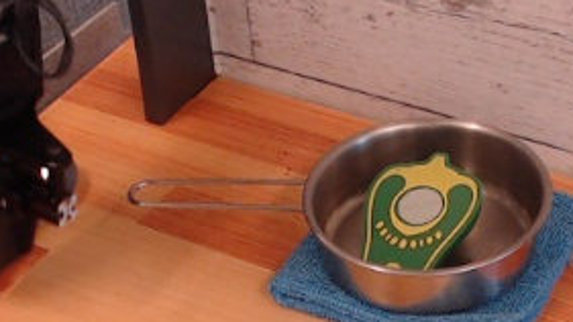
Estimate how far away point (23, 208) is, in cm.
47.0
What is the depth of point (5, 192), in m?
0.463
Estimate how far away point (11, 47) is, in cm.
45.8
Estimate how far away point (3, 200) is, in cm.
46.4
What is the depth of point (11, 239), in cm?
49.4
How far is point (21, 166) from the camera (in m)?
0.465
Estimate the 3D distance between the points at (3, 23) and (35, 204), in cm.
6.6
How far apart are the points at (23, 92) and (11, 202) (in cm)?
4.3
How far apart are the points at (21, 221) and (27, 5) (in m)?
0.086
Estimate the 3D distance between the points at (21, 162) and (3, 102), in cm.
2.3
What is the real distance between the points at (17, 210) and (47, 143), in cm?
3.3
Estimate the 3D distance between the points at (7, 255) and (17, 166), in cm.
4.7
